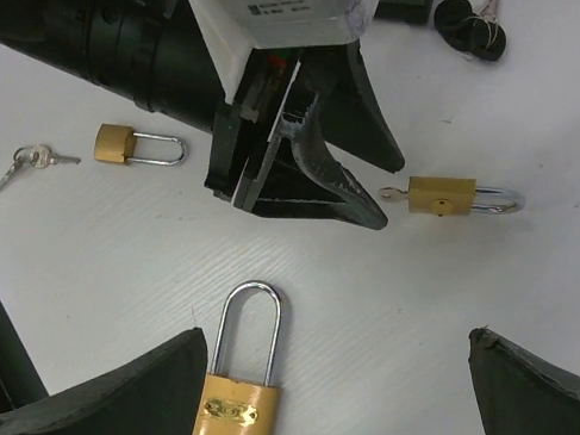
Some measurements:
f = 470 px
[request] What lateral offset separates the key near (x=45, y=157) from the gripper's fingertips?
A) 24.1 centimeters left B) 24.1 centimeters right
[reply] A) 24.1 centimeters left
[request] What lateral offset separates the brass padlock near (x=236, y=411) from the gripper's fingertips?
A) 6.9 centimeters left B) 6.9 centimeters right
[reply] A) 6.9 centimeters left
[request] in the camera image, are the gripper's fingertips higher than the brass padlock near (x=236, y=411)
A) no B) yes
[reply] B) yes
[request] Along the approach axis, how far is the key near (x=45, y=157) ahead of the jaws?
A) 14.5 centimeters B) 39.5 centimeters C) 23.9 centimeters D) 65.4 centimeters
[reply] C) 23.9 centimeters
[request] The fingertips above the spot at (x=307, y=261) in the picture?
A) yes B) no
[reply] B) no
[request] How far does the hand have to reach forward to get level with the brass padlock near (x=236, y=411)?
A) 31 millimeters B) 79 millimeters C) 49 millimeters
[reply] C) 49 millimeters
